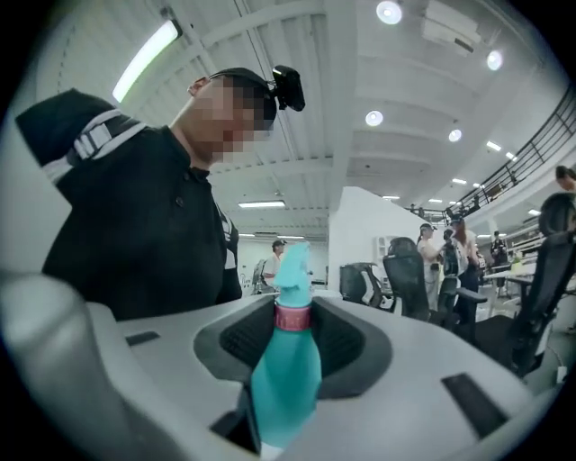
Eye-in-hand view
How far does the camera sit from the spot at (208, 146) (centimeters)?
22.3 centimeters

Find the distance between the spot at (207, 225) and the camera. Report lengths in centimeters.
26.5 centimeters

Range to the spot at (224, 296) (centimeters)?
35.3 centimeters

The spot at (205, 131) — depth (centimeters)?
19.1 centimeters

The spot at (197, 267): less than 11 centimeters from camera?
no

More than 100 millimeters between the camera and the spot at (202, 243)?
yes

